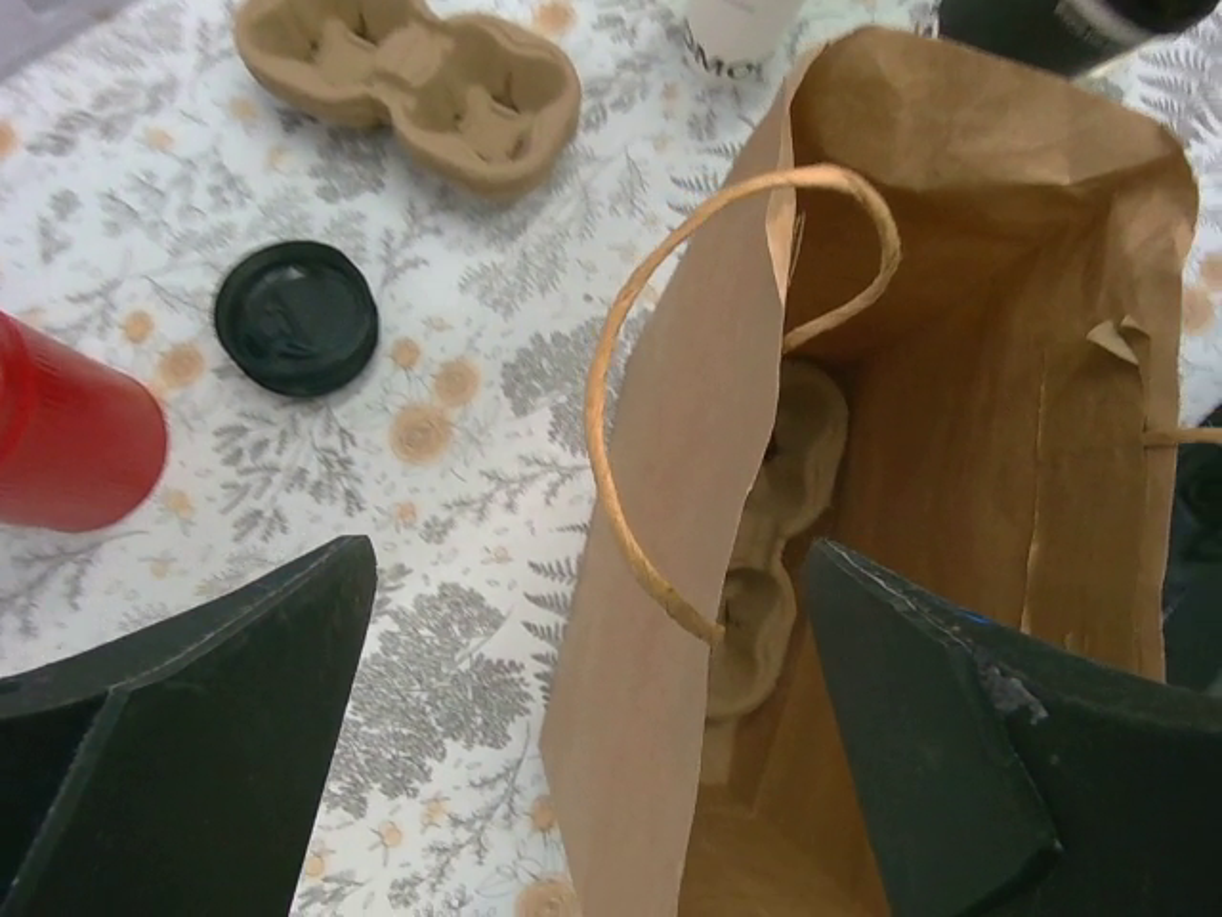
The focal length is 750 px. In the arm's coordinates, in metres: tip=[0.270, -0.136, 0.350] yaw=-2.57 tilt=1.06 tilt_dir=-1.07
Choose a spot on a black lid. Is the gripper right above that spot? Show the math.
Black lid: at (294, 306)
Where the gripper would land: (538, 588)
Offset right in the image ≈ -0.152 m
Offset up in the image ≈ 0.168 m
Image right, in the arm's axes = (cos(yaw), sin(yaw)) = (cos(-2.57), sin(-2.57)) = (-0.841, -0.541)
Image up, in the arm's axes = (-sin(yaw), cos(yaw)) = (0.541, -0.841)
Move = offset right × image right + offset up × image up = -0.152 × (-0.841, -0.541) + 0.168 × (0.541, -0.841) = (0.219, -0.059) m
Target = tip + move = (0.270, -0.136) + (0.219, -0.059) = (0.489, -0.195) m
Distance to move = √(0.219² + (-0.059)²) = 0.227 m
Lined up (within 0.02 m)? 0.227 ≥ 0.02, so no
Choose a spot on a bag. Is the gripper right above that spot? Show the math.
Bag: at (1007, 383)
Where the gripper would land: (538, 588)
Offset right in the image ≈ 0.161 m
Offset up in the image ≈ 0.069 m
Image right, in the arm's axes = (cos(yaw), sin(yaw)) = (cos(-2.57), sin(-2.57)) = (-0.841, -0.541)
Image up, in the arm's axes = (-sin(yaw), cos(yaw)) = (0.541, -0.841)
Move = offset right × image right + offset up × image up = 0.161 × (-0.841, -0.541) + 0.069 × (0.541, -0.841) = (-0.098, -0.145) m
Target = tip + move = (0.270, -0.136) + (-0.098, -0.145) = (0.172, -0.281) m
Distance to move = √((-0.098)² + (-0.145)²) = 0.175 m
Lined up (within 0.02 m)? 0.175 ≥ 0.02, so no
